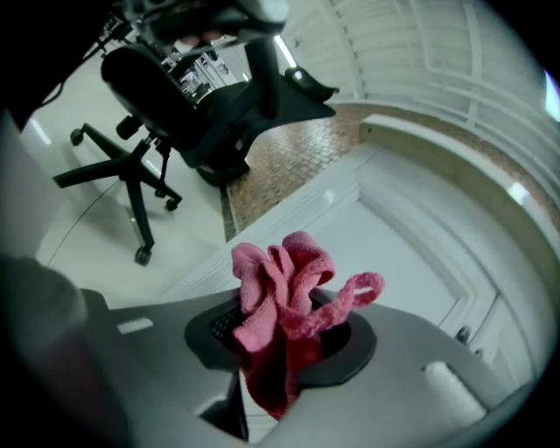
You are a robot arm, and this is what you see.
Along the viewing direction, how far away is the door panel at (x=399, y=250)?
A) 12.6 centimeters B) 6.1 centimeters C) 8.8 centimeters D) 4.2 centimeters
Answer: A
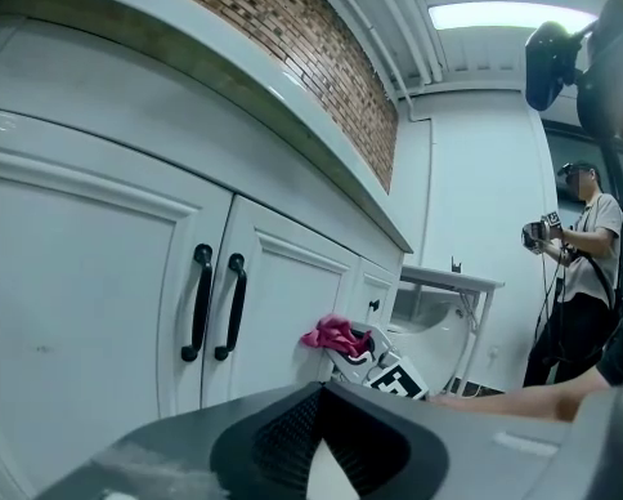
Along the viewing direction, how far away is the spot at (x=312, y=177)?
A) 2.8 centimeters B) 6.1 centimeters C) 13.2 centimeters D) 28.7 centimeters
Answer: D
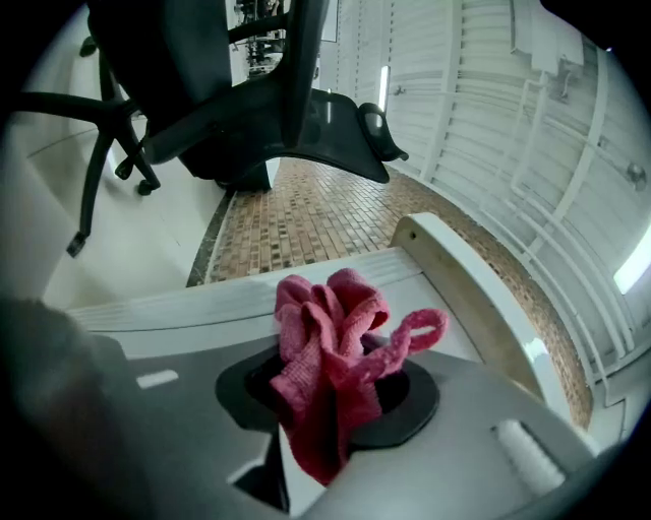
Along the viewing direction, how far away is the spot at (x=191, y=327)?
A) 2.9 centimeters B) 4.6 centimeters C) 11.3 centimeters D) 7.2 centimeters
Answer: C
